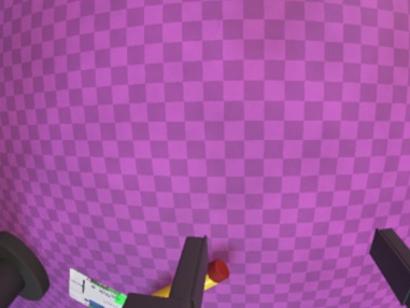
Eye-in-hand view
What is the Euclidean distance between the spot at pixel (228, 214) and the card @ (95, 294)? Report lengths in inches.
about 7.1 inches

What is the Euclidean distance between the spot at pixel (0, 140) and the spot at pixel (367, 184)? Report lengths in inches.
about 12.3 inches

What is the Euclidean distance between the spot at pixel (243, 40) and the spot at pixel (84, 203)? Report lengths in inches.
about 6.8 inches

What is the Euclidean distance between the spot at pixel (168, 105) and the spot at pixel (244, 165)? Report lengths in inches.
about 2.5 inches

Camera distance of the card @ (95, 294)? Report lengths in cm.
about 24.5 centimetres

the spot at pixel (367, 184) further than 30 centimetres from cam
no

